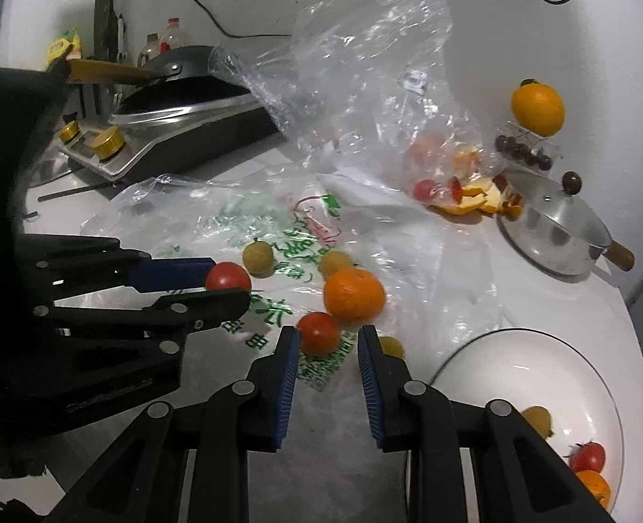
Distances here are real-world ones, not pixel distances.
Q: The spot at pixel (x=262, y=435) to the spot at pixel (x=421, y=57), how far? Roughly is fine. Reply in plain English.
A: About 351 mm.
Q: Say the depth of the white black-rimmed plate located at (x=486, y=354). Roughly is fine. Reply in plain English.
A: Approximately 149 mm.
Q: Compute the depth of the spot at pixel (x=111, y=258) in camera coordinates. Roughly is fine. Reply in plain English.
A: 122 mm, roughly.
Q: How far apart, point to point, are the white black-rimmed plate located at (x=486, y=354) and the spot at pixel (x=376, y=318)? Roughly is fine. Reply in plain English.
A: Somewhere around 77 mm.
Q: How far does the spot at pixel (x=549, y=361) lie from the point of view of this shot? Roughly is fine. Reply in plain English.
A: The spot at pixel (x=549, y=361) sits about 144 mm away.
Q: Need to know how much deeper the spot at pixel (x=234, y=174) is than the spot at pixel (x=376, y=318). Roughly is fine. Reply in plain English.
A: 163 mm, approximately.
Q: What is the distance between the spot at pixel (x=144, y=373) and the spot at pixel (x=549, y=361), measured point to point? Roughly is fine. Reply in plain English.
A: approx 228 mm
